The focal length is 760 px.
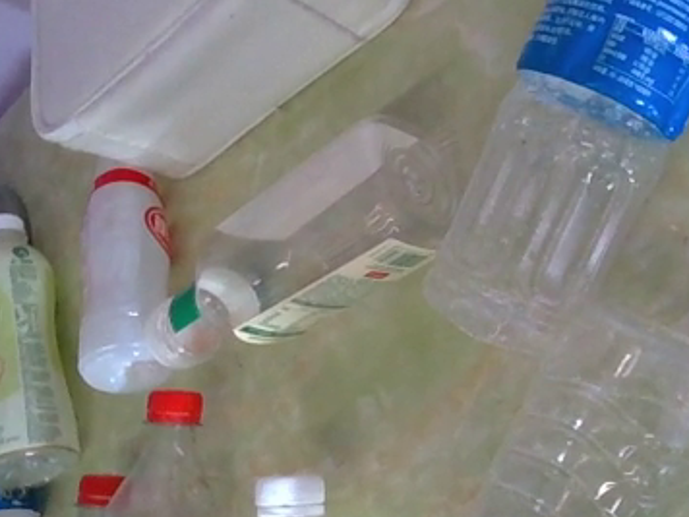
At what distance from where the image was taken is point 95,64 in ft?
1.469

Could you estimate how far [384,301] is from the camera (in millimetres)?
382

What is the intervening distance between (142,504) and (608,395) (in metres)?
0.260

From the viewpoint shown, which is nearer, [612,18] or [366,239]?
[612,18]

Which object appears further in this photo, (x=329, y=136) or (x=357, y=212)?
(x=329, y=136)

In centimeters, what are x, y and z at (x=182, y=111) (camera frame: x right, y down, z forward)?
(-9.3, -8.5, 45.0)

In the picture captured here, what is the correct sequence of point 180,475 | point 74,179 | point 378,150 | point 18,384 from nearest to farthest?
point 378,150
point 180,475
point 18,384
point 74,179

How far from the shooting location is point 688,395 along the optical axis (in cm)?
26.3

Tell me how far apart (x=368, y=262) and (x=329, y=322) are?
79mm

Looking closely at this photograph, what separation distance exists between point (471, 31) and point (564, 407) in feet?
0.635

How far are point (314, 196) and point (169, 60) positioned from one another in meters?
0.135

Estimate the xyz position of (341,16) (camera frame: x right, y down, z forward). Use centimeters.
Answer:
(-0.1, -12.7, 39.7)

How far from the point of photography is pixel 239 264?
1.213 feet

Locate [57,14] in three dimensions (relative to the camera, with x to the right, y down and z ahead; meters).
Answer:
(-0.179, -0.153, 0.494)

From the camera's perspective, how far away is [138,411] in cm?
51.9

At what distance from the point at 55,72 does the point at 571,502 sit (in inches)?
15.53

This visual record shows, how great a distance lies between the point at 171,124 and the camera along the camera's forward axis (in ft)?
1.511

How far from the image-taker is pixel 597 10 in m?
0.251

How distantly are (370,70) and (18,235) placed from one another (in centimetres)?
36.0

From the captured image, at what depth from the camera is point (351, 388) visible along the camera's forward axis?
38.6cm

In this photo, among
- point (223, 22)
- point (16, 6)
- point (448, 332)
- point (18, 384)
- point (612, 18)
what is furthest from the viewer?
point (16, 6)

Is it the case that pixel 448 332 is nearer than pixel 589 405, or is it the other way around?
pixel 589 405

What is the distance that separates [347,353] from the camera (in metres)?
0.392
